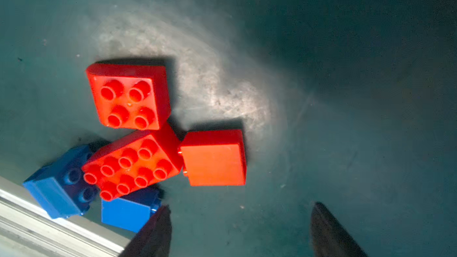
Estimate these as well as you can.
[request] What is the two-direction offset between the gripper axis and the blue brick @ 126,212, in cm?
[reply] left 8.3, down 6.0
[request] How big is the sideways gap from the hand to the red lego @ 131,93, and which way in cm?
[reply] left 5.7
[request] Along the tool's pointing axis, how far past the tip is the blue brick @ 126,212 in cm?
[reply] 5.3
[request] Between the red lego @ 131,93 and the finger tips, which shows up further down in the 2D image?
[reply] the finger tips
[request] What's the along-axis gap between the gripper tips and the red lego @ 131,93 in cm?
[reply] 4.6
